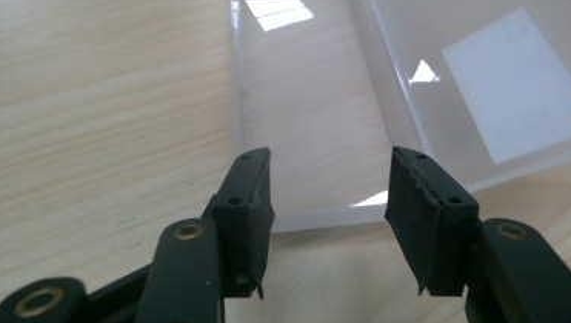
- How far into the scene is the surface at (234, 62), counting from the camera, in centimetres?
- 17.2 centimetres.
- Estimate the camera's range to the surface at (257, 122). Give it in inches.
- 6.1 inches.
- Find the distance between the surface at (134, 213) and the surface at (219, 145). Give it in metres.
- 0.043 metres.
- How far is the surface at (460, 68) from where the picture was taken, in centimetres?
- 16.8 centimetres.
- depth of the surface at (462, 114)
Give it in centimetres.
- 15.4 centimetres.
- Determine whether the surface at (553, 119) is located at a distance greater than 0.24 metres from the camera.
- Nope.
